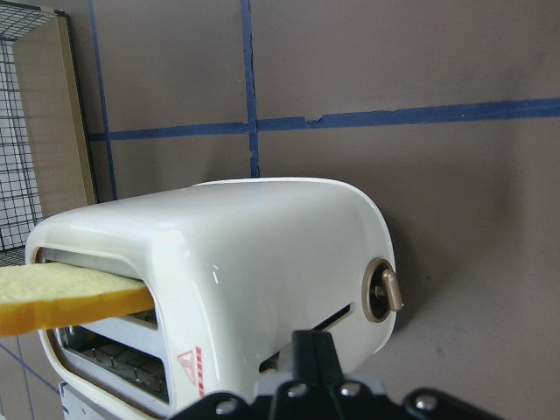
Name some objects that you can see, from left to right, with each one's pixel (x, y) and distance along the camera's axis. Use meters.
- bread slice: [52, 295]; 0.182 m
- white toaster: [230, 269]; 0.178 m

